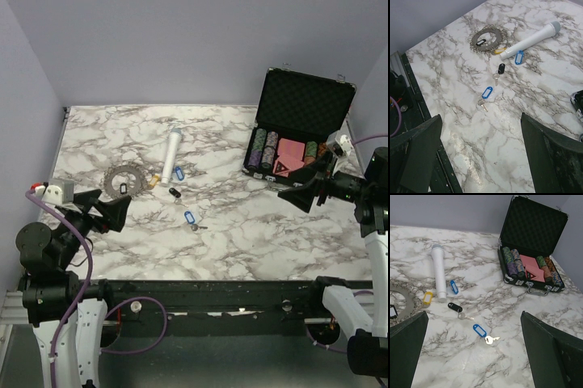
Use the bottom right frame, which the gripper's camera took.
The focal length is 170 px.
The estimated distance from the black-tagged key at (391, 311) to the yellow-tagged key at (428, 298) is 10.8 cm.
The estimated distance from pixel (415, 325) to pixel (445, 227) is 72.7 cm.
The estimated distance from pixel (425, 344) to pixel (551, 247) is 75.5 cm.
